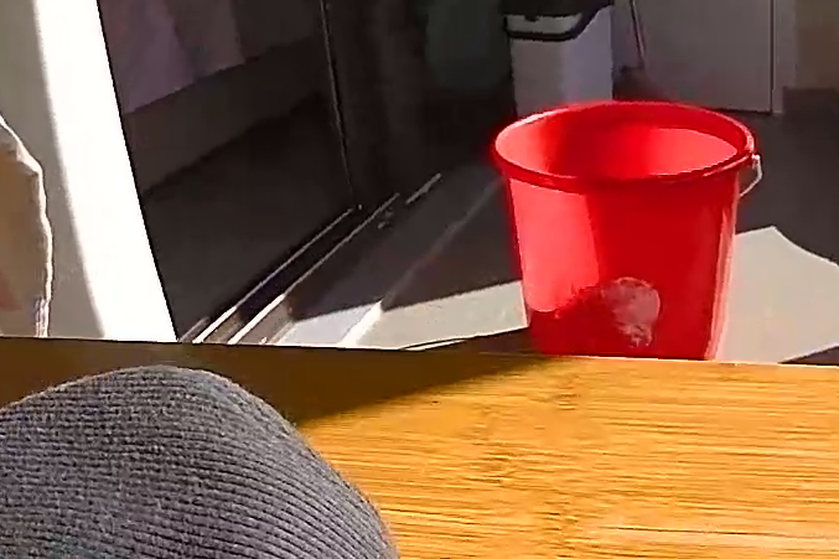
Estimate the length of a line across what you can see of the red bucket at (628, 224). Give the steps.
Physical size: about 28.9 cm
Opposite edges: (510, 225), (735, 232)
Size in pixels = sqrt((735 - 510)^2 + (232 - 225)^2) = 225 px
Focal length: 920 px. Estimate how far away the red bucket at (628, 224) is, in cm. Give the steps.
Depth = focal length * physical size / size in pixels = 920 * 28.9 / 225 = 118.2 cm
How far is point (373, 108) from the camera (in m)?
1.694
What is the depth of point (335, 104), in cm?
169.5
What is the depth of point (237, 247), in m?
1.661
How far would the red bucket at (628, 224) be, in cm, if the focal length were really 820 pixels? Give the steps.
Depth = focal length * physical size / size in pixels = 820 * 28.9 / 225 = 105.3 cm
